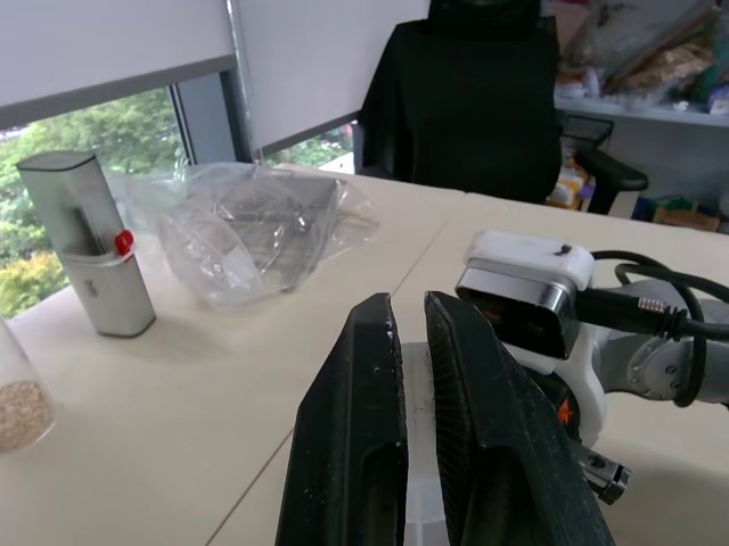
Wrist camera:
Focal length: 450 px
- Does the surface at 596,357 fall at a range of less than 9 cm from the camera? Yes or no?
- No.
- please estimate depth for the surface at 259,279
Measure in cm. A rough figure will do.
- 43 cm.
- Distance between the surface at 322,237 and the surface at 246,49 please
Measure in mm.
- 676 mm.
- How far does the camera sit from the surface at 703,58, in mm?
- 1333 mm.
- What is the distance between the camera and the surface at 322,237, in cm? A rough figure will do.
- 56 cm.
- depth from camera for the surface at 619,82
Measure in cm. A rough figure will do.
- 150 cm.
